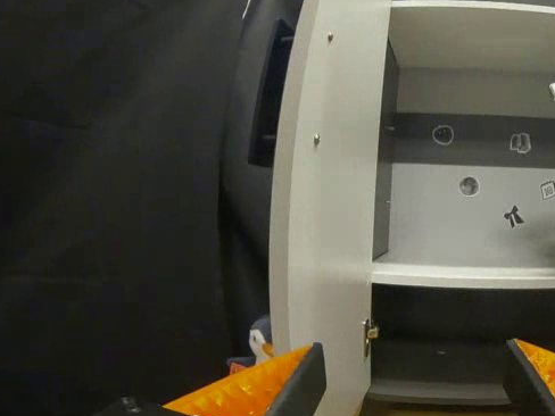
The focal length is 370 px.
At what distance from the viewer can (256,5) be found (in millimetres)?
1071

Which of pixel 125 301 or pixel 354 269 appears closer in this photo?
pixel 354 269

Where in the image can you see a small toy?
(261, 338)

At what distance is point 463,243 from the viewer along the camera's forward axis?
64.2 cm

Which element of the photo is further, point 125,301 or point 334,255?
point 125,301

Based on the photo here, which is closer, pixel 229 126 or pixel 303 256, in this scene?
pixel 303 256

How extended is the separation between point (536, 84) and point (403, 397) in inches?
27.46

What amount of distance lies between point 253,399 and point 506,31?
649 millimetres

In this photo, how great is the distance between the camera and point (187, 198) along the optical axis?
2.929 feet

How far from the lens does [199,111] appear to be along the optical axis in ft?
2.993

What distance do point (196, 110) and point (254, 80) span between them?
259mm

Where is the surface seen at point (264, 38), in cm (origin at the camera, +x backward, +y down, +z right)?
(-106.7, -60.3, -8.7)

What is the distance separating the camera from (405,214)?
691 millimetres

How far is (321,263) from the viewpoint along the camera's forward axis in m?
0.278

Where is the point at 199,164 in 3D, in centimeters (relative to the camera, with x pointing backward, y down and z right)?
(-92.5, -12.1, -20.7)

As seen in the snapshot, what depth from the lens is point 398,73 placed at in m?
0.666

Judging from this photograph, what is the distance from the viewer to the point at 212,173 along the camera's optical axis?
0.960 meters

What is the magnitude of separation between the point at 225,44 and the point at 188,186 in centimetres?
46.7
